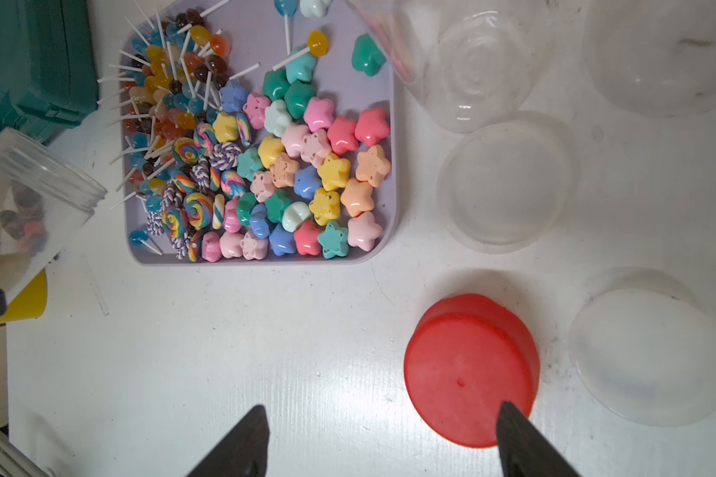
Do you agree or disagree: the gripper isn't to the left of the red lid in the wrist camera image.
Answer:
Disagree
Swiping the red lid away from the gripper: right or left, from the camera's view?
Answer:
Right
